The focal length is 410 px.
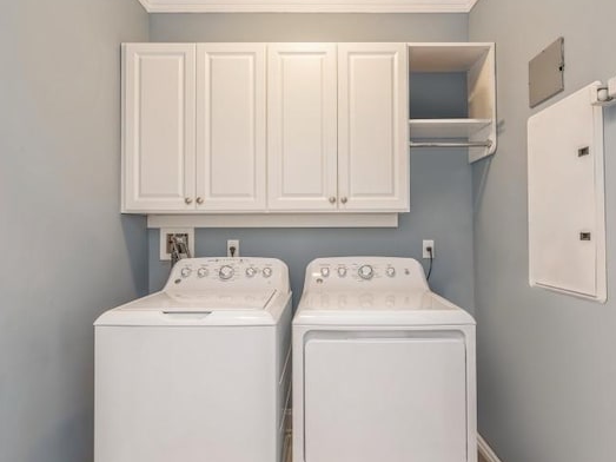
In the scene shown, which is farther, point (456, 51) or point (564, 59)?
point (456, 51)

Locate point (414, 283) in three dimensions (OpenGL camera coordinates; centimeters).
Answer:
(55, -27, -209)

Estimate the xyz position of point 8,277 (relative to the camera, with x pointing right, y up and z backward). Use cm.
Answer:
(-98, -15, -136)

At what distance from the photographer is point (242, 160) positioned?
210 cm

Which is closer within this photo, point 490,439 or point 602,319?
point 602,319

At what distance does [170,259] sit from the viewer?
242 cm

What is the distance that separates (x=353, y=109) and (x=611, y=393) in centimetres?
156

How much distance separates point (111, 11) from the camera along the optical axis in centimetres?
201

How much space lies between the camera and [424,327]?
1.47 m

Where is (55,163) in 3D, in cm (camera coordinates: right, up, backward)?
(-97, 26, -159)

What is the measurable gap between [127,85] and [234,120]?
57 centimetres

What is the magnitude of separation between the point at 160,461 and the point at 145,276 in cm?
120

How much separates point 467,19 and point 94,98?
206cm

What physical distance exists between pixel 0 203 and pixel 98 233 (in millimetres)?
592

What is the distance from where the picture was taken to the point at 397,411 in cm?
146

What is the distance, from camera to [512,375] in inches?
70.9

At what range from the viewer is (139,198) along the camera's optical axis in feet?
6.90

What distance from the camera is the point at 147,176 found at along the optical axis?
6.92ft

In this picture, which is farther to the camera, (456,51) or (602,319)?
(456,51)

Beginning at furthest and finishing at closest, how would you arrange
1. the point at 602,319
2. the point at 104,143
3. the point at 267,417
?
the point at 104,143, the point at 267,417, the point at 602,319

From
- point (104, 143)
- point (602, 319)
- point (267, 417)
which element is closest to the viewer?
point (602, 319)

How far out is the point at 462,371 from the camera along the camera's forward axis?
4.80ft

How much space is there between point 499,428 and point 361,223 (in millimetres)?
1244
